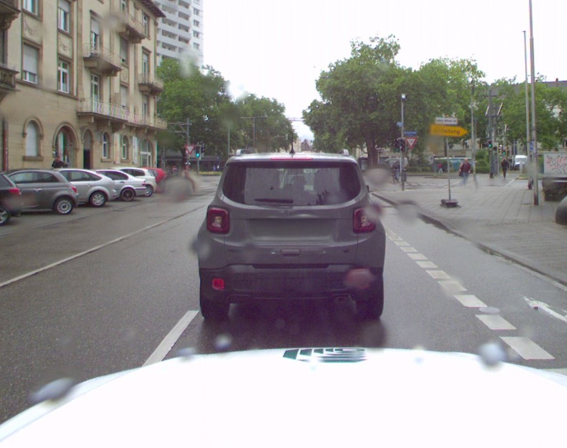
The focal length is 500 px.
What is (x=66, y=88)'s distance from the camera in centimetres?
3001

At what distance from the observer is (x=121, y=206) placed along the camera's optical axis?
21338mm

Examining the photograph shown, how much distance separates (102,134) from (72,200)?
18.5m

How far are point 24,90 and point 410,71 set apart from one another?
5452 centimetres

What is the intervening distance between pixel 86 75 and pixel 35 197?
59.0 feet

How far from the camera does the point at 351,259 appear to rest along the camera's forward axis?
4522 mm

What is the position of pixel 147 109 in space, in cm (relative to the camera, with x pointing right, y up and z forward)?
(-1198, 1017, 4428)

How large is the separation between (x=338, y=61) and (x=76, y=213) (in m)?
63.4

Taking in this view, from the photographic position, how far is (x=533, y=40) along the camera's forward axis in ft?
47.5

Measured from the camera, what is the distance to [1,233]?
13.1 meters

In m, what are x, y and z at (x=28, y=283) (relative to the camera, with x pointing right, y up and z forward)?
(-3.43, -0.75, 7.17)

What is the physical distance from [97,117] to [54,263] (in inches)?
1008

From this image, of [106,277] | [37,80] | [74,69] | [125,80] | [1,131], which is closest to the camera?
[106,277]

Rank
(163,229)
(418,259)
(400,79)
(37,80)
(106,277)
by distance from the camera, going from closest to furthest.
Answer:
(106,277) < (418,259) < (163,229) < (37,80) < (400,79)

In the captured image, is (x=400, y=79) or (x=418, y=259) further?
(x=400, y=79)

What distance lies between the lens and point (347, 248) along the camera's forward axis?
14.7ft

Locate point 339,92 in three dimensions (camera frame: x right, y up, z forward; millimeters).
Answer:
(8083, 18568, 69102)

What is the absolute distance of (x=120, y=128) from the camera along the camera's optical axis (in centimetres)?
3617

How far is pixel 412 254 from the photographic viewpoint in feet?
27.7

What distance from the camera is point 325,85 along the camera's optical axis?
7060 cm

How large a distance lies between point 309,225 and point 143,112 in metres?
42.1

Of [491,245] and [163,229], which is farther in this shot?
[163,229]

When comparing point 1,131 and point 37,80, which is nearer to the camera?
point 1,131
